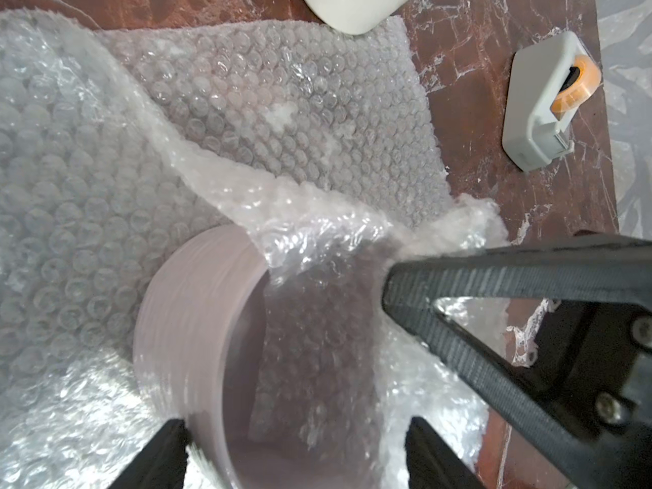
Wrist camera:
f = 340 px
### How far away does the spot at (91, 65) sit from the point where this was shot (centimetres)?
14.3 cm.

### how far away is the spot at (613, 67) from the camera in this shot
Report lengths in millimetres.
589 mm.

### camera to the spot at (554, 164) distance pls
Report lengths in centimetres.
42.3 cm.

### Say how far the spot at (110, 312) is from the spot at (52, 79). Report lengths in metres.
0.097 m.

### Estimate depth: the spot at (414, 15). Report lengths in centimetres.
28.4 cm.

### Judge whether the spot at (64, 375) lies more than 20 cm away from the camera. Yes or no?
No.

